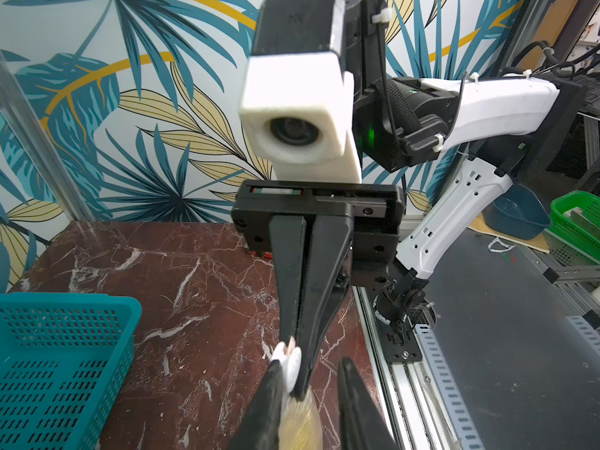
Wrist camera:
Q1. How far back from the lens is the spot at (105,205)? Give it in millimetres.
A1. 714

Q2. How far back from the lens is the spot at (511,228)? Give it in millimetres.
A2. 733

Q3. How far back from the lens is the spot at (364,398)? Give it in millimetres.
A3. 71

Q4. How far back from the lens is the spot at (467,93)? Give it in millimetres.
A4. 253

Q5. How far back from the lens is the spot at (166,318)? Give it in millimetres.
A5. 506

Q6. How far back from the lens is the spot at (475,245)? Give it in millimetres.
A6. 714

